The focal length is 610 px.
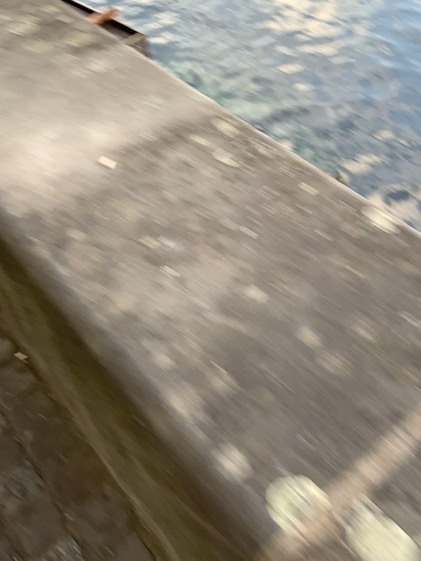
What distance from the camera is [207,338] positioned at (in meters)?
0.71

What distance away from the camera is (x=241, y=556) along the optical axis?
632mm

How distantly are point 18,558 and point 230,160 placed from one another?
90 cm

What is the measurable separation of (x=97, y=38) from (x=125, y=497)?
96cm

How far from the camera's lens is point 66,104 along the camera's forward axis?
109 cm

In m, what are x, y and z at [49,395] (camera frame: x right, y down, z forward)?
(-0.39, 0.28, 1.49)

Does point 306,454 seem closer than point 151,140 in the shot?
Yes

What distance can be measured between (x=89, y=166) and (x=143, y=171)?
9 cm

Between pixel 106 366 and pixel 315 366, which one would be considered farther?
pixel 106 366

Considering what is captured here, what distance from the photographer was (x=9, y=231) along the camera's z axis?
0.87 meters

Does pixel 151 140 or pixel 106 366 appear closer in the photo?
pixel 106 366

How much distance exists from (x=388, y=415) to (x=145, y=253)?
0.37 m

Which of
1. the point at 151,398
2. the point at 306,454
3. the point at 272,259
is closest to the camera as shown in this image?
the point at 306,454

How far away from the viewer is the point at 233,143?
96 centimetres

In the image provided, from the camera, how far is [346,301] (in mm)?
734

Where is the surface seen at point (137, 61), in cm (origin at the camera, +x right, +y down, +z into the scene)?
(-14, -42, 115)

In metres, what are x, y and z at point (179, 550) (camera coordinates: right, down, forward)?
(-0.05, 0.46, 1.06)

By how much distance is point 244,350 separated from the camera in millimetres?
698

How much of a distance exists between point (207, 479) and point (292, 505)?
3.5 inches

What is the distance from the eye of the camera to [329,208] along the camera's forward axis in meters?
0.84

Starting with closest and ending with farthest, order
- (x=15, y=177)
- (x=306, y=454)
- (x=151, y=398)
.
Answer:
(x=306, y=454) < (x=151, y=398) < (x=15, y=177)

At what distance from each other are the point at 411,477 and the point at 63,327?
0.52 metres

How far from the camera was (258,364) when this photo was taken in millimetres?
685
